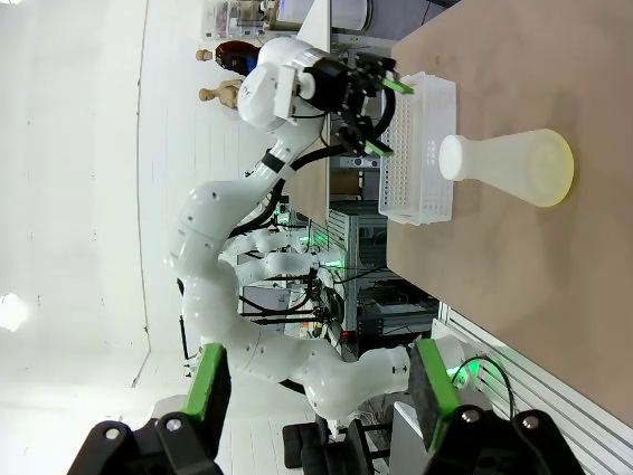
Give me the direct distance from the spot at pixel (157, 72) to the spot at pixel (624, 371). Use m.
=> 5.22 m
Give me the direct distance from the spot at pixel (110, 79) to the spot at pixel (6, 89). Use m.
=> 1.57 m
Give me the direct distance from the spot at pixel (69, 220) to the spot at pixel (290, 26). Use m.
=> 3.50 m
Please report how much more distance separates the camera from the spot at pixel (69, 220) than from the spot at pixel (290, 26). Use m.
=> 1.00 m
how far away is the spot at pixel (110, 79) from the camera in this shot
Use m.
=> 4.35 m
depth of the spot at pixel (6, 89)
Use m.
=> 3.98 m
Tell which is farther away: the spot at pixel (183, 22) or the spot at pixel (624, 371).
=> The spot at pixel (183, 22)
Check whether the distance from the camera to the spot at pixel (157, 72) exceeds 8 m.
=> No
